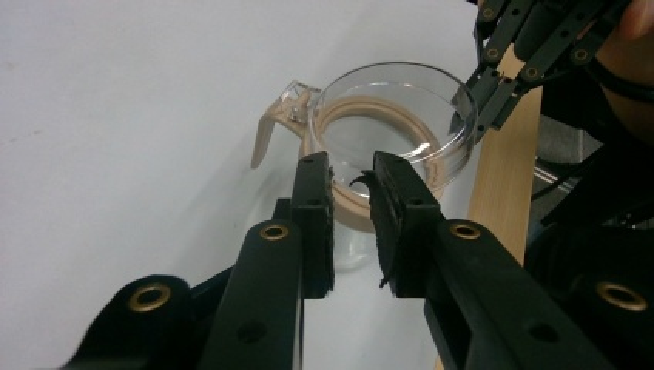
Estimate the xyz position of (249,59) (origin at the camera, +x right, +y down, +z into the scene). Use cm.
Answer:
(-7.5, -12.2, 32.2)

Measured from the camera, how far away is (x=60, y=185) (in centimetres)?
22.0

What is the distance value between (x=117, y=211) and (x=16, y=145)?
8.6cm

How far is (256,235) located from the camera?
2.97 inches

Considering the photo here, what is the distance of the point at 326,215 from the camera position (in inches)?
3.24

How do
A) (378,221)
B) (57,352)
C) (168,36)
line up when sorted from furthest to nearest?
(168,36) → (57,352) → (378,221)

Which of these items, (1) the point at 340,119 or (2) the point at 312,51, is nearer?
(1) the point at 340,119

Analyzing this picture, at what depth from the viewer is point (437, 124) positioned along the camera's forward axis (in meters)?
0.171

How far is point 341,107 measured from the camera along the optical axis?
0.589ft

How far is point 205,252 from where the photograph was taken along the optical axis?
8.71 inches

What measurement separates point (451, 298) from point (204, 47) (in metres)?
0.323

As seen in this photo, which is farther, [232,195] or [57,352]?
[232,195]

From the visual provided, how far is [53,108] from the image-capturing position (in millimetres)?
246

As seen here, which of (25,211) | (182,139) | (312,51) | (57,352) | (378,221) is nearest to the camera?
(378,221)

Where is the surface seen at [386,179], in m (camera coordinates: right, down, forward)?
(0.017, -0.002, 0.098)

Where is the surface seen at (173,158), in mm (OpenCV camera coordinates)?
(-115, -20, 250)

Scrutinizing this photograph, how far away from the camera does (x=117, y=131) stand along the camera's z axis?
0.819 feet

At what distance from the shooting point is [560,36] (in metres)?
0.163

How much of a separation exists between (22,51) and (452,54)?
424 mm

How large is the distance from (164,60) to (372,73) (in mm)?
212

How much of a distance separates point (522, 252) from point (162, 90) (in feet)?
1.122
